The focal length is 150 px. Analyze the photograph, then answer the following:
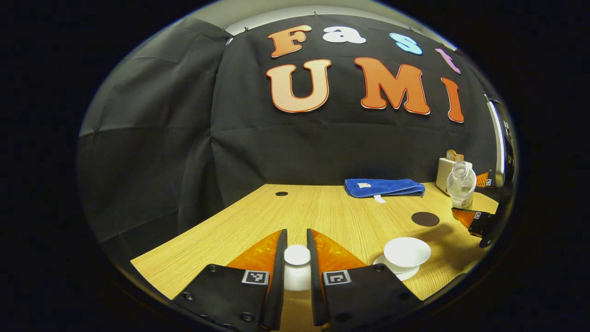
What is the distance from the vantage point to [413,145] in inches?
20.94

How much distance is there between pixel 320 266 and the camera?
82 millimetres

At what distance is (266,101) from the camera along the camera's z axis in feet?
2.168

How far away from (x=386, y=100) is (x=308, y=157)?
50.4 centimetres

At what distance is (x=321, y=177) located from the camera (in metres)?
0.726

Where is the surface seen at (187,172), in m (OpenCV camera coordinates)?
(-0.447, 0.022, 0.490)

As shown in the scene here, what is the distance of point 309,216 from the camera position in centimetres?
42.2

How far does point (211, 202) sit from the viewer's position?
0.634 meters

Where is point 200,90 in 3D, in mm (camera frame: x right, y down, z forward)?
(-449, -418, 497)

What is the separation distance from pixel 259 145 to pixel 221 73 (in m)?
0.523

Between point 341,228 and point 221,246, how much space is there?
0.297 metres

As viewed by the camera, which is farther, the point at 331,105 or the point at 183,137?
the point at 331,105

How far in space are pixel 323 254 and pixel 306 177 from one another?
2.134ft

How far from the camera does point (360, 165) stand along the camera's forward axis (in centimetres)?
65.4

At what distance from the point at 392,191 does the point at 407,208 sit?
0.469ft

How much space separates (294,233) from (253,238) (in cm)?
10.1

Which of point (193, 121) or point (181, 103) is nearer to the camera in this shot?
point (181, 103)

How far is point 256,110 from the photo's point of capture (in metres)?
0.678

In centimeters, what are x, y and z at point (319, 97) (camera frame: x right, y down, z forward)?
(11.2, -37.4, 61.1)

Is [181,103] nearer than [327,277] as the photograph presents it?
No

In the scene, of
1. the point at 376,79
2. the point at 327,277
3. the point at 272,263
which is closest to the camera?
the point at 327,277

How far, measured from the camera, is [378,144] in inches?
23.53

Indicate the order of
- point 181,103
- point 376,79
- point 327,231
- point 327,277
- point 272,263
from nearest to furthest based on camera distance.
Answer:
point 327,277
point 272,263
point 327,231
point 181,103
point 376,79
